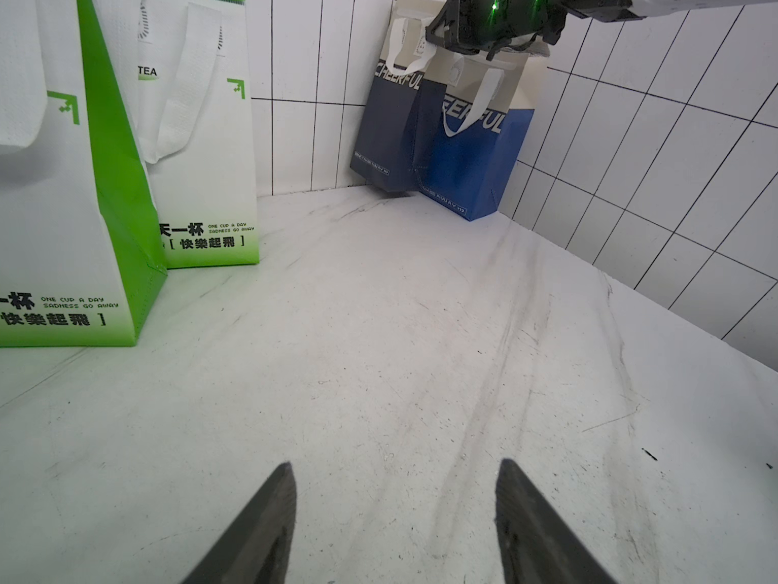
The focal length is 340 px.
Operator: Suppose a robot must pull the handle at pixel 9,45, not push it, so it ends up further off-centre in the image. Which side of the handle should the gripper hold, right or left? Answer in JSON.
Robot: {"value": "left"}
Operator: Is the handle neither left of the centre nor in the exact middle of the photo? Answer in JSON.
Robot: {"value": "no"}
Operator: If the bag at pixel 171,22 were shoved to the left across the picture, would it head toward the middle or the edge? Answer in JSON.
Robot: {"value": "the edge"}
